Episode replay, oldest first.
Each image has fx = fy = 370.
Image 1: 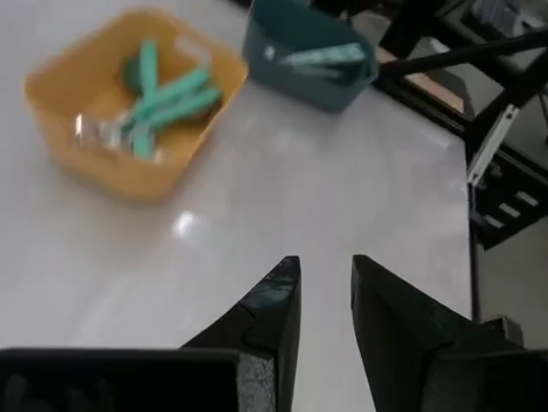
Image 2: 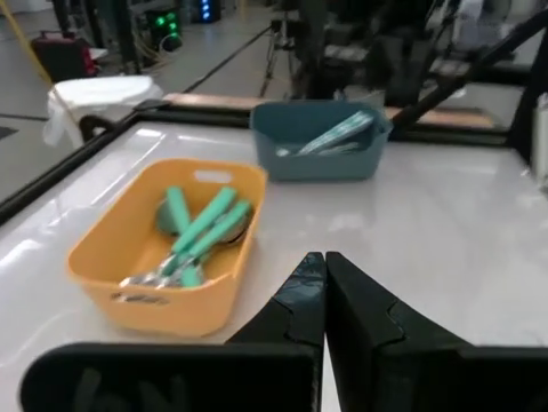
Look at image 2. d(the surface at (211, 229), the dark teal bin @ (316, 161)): 20 centimetres.
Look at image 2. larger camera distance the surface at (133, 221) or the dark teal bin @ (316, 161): The dark teal bin @ (316, 161).
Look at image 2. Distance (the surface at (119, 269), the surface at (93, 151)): 35 centimetres.
